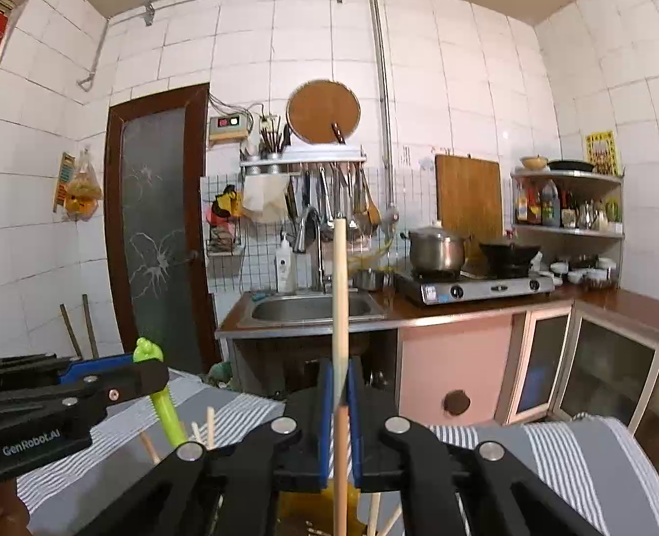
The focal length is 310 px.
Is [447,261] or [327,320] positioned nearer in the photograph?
[327,320]

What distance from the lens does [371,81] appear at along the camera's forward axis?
1.414m

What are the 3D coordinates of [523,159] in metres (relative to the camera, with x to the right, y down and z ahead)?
(1.126, -0.657, 1.444)

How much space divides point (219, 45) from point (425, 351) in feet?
6.089

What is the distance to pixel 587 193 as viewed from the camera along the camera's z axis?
4.249 ft

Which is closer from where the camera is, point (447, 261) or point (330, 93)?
point (447, 261)

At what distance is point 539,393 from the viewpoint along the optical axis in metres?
1.148

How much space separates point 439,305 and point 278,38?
1593mm

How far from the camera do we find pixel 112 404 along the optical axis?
10.1 centimetres

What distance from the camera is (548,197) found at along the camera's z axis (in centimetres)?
141.6

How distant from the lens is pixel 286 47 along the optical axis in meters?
1.339

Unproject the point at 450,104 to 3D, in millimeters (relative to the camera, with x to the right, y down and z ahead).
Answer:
(681, -949, 1475)

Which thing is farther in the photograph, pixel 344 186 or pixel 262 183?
pixel 344 186

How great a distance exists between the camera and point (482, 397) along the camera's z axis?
1.173m

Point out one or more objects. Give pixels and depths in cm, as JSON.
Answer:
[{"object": "green fork", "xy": [165, 408], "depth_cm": 14.1}, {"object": "single wooden chopstick", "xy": [339, 308], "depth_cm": 13.9}, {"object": "holder", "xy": [296, 512], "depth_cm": 17.1}]

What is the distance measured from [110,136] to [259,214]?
3.559 ft

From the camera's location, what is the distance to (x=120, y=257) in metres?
1.419

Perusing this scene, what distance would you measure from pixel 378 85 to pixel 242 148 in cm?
79.4
